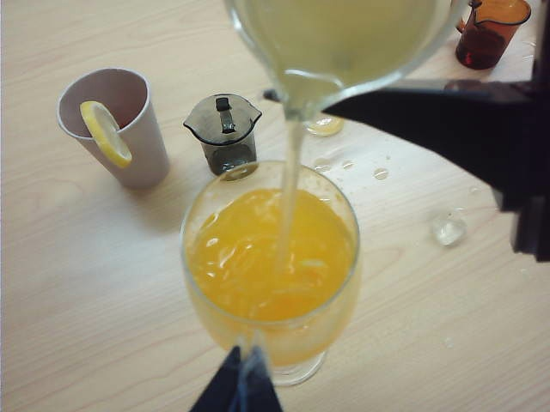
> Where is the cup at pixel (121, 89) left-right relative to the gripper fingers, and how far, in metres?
0.135 m to the left, approximately.
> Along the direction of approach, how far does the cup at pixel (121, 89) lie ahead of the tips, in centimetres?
Something like 28.5 cm.
